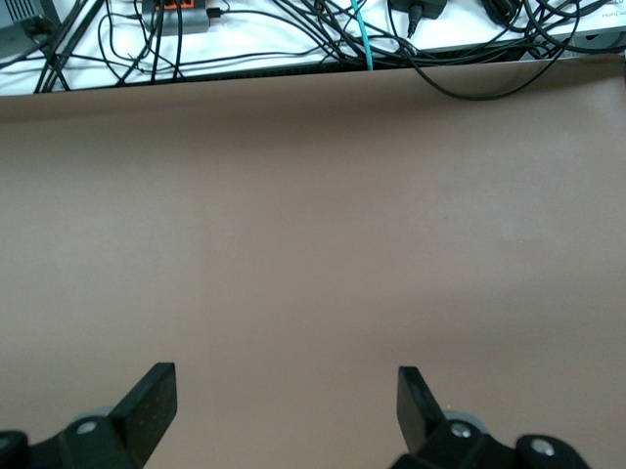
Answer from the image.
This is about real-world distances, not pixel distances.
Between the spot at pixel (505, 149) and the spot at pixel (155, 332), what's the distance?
About 61.0 cm apart.
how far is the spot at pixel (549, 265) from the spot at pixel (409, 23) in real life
Best guess: 44.3 cm.
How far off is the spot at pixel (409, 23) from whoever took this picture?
Estimated at 59.5 cm.
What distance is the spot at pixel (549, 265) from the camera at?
Roughly 59.8 cm from the viewpoint.
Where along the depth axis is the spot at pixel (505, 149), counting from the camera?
Looks like 60.4 cm.
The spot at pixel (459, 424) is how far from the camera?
It's 10.5 cm away.
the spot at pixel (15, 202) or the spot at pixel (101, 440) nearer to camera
the spot at pixel (101, 440)
